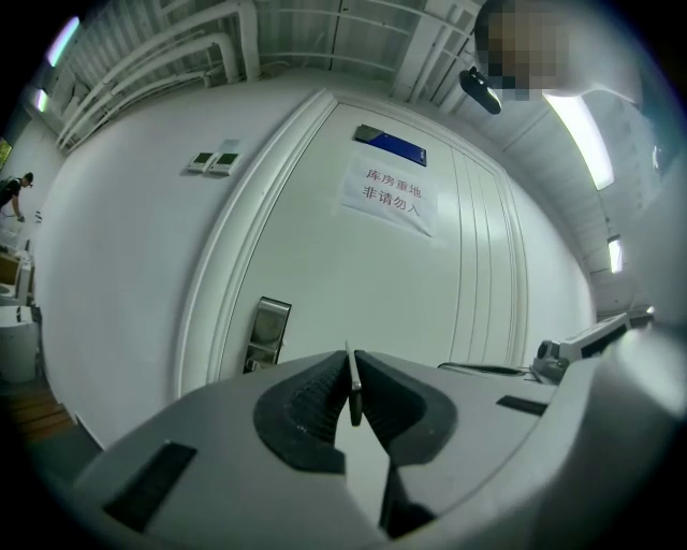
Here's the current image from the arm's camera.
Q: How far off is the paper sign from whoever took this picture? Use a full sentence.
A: Looking through the camera, the paper sign is about 17.6in away.
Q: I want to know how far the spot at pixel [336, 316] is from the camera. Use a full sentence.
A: The z-distance from the camera to the spot at pixel [336, 316] is 13.9in.
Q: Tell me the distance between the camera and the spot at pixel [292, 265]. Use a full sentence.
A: The distance from the camera to the spot at pixel [292, 265] comes out to 14.2in.
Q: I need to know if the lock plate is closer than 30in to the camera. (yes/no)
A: yes
